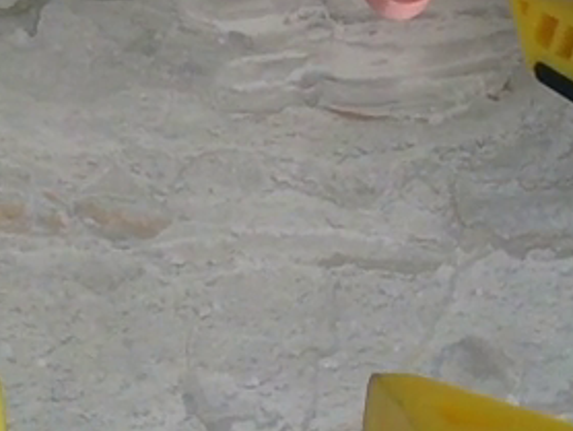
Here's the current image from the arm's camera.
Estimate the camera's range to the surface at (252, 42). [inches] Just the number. 12.3
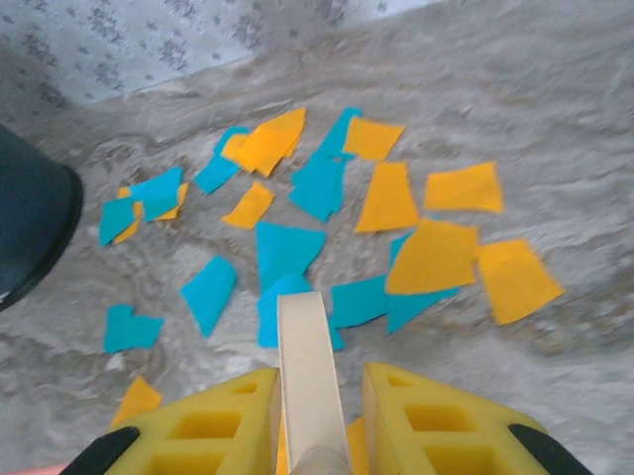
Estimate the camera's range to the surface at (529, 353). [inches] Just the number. 10.2
